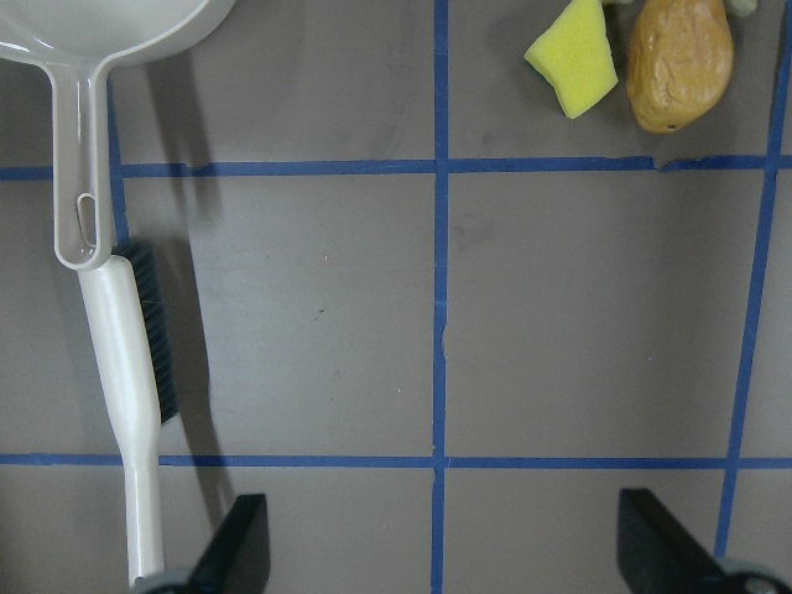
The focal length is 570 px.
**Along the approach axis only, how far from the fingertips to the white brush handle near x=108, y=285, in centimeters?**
about 23.0 centimeters

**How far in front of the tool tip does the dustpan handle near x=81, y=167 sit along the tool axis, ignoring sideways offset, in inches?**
about 8.1 inches

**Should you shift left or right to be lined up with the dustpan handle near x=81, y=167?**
left

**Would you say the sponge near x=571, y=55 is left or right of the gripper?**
right

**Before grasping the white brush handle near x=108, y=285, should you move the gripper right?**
no

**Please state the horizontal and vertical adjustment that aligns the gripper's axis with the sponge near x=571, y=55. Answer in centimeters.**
right 9.7 centimeters; up 19.2 centimeters

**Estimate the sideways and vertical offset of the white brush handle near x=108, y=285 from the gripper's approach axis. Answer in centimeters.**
left 21.0 centimeters; up 4.3 centimeters

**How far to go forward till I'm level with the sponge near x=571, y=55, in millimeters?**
about 232 millimeters

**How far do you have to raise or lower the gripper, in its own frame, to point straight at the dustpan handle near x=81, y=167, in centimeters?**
up 11.8 centimeters

